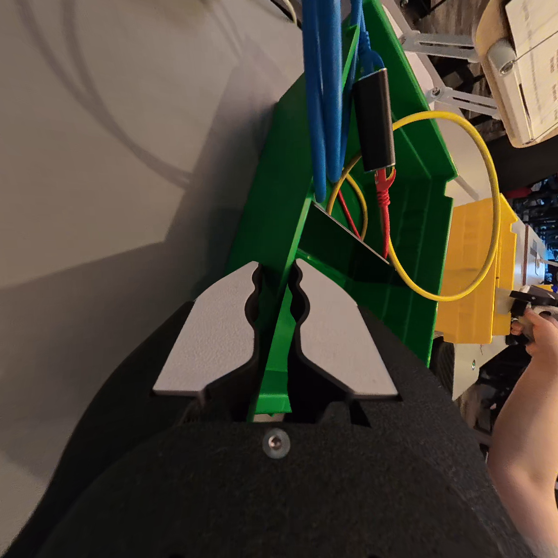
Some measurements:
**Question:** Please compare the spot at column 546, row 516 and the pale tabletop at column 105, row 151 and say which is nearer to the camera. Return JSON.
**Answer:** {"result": "pale tabletop at column 105, row 151"}

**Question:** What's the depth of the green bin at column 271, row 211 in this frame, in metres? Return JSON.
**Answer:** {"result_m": 0.16}

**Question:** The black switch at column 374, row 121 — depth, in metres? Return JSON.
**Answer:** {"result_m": 0.15}

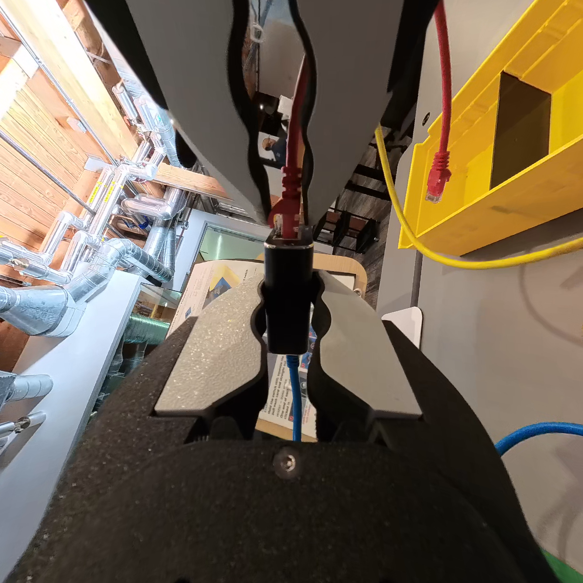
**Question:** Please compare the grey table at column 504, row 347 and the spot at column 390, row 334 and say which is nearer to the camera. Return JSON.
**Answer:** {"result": "spot at column 390, row 334"}

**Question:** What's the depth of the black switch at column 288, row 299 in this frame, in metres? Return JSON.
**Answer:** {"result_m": 0.11}

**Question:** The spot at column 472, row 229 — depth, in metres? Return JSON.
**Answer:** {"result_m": 0.32}

